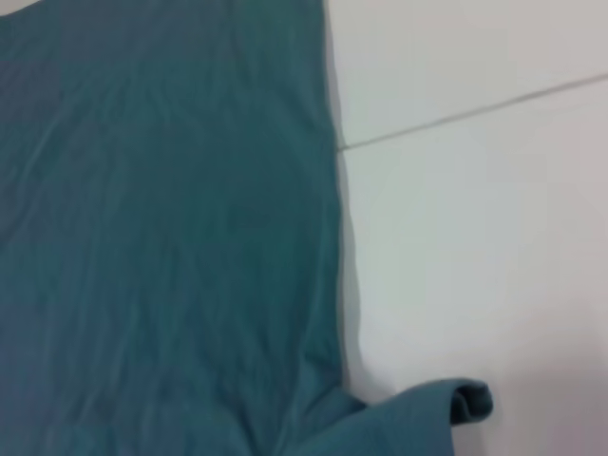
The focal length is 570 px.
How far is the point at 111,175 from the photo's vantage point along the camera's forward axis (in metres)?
0.41

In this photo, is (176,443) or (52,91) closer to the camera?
(176,443)

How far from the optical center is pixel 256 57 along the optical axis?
41.8 centimetres

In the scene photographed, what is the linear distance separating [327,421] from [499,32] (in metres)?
0.25

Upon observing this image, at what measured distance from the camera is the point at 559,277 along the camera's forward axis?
262 millimetres

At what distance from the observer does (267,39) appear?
42.5cm

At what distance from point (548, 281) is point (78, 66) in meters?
0.42

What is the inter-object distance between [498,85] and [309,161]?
0.383 ft

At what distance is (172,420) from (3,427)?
0.11m

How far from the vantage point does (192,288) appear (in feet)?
1.07

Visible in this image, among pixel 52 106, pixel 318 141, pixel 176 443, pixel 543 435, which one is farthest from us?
pixel 52 106

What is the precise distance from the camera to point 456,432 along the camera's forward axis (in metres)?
0.24

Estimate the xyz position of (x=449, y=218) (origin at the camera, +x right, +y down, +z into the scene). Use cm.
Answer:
(7.2, -0.6, 29.7)

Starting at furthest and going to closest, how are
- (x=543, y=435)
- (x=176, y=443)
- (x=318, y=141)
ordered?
(x=318, y=141), (x=176, y=443), (x=543, y=435)

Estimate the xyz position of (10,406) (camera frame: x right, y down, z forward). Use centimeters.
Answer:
(-16.7, 9.9, 32.5)

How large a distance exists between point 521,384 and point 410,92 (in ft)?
0.61

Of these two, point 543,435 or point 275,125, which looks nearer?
point 543,435

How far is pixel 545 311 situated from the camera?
0.841 ft

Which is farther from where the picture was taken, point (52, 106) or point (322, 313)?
point (52, 106)

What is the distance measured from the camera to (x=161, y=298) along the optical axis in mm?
330

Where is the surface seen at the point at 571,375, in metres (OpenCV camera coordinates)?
(0.107, 0.060, 0.239)

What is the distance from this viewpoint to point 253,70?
412 millimetres

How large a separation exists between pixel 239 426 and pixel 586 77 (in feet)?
0.84
